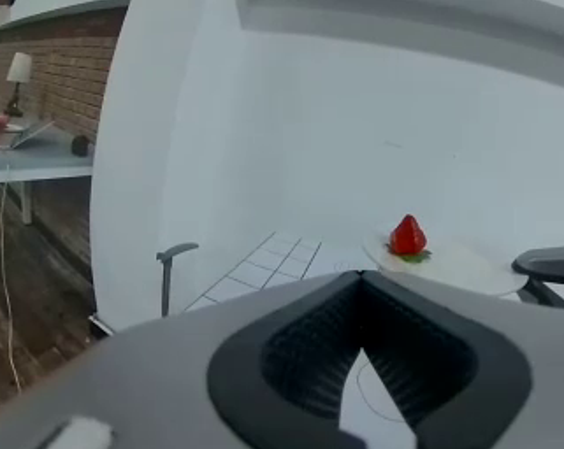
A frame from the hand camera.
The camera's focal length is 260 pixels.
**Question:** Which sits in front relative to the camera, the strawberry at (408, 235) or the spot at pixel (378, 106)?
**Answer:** The strawberry at (408, 235)

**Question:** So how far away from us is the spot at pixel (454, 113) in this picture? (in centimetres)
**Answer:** 55.0 cm

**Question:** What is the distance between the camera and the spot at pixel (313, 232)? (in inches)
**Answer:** 32.1 in

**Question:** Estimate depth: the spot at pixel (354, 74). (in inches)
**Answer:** 25.0 in

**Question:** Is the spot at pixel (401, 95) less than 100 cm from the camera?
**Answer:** Yes

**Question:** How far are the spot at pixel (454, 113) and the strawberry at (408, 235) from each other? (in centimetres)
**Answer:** 55.4 cm

